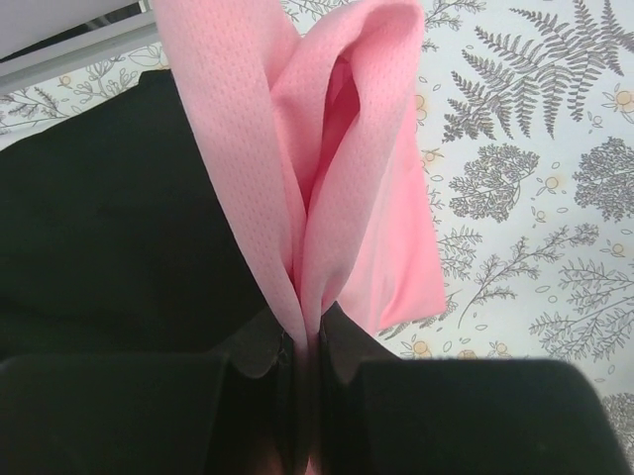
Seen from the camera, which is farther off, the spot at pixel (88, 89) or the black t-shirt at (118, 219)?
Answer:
The spot at pixel (88, 89) is deeper.
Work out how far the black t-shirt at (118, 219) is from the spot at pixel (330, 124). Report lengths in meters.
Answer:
0.20 m
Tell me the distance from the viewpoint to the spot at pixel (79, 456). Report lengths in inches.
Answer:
Looks like 1 in.
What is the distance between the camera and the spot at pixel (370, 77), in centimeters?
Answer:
Maybe 9 cm.
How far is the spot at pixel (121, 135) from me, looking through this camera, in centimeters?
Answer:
It's 24 cm away.
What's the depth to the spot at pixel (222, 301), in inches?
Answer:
Approximately 10 in.
